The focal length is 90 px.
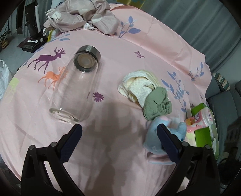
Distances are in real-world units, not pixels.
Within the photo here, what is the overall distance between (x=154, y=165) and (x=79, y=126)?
0.186 m

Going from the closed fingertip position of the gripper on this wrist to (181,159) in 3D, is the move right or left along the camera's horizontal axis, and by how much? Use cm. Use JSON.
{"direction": "right", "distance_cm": 4.4}

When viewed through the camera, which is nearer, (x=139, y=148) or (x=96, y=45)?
(x=139, y=148)

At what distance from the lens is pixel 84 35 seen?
0.297 meters

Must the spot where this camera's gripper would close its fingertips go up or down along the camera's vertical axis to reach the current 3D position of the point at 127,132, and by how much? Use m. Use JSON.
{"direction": "down", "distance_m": 0.036}

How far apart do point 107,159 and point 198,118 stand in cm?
28.8

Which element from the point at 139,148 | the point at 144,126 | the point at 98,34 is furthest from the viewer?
the point at 98,34

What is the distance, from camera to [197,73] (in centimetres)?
48.7

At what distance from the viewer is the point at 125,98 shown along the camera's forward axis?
0.225 metres

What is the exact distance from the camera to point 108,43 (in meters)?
0.322

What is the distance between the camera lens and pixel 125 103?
0.712 ft

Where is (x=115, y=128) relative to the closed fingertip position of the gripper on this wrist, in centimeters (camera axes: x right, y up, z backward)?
(-0.9, -2.6, -4.7)

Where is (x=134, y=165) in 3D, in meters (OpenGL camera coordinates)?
(0.027, -0.135, -0.149)

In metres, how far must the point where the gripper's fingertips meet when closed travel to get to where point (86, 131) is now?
0.071

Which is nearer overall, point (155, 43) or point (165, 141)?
point (165, 141)

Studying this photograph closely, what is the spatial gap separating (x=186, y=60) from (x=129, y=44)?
16.42 inches

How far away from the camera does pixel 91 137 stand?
0.152m

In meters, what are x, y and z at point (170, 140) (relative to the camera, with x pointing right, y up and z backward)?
(0.047, -0.040, -0.072)

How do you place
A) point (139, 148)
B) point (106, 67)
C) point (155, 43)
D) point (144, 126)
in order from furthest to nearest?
1. point (155, 43)
2. point (106, 67)
3. point (144, 126)
4. point (139, 148)

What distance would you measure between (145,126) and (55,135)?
0.192 m

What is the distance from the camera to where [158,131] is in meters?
0.101

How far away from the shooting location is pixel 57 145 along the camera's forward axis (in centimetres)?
6.0

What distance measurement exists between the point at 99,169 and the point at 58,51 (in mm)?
324

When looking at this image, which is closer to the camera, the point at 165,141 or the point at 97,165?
the point at 165,141

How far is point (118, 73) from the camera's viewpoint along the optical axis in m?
0.258

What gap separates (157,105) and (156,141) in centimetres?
8.2

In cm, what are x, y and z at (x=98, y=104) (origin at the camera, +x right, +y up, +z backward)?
(-4.7, -1.2, -19.0)
